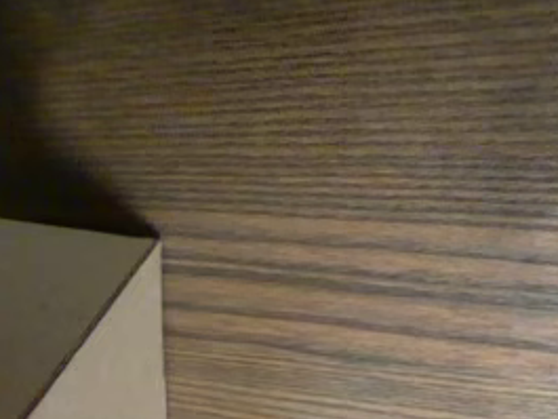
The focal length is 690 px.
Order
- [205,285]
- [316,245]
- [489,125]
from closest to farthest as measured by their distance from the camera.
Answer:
[489,125] → [316,245] → [205,285]

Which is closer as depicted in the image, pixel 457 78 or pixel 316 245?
pixel 457 78

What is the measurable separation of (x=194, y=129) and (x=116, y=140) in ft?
0.076

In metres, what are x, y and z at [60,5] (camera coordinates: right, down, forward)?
(-0.049, -0.046, 0.164)

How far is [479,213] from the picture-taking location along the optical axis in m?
0.135

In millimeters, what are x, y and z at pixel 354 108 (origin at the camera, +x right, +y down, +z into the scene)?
(16, -20, 139)

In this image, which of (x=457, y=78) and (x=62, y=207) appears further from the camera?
(x=62, y=207)

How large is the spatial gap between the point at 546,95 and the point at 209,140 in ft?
0.243

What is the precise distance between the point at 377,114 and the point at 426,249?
0.030 metres

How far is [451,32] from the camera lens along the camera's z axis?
4.93 inches

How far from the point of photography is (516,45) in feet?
0.396

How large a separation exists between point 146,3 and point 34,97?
4.4 centimetres

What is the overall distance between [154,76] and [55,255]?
0.047 m

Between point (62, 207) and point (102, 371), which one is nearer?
point (102, 371)

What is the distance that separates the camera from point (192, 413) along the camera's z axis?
0.196 meters

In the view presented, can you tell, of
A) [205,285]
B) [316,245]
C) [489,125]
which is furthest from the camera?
[205,285]

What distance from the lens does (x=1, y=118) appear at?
0.609 ft

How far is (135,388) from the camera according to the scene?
0.555ft

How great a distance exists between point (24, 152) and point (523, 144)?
128 millimetres

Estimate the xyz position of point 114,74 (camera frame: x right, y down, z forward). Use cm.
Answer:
(-3.7, -3.1, 16.4)

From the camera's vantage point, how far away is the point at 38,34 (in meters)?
0.170

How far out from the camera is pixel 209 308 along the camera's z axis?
178 mm

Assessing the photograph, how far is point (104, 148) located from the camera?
0.174m
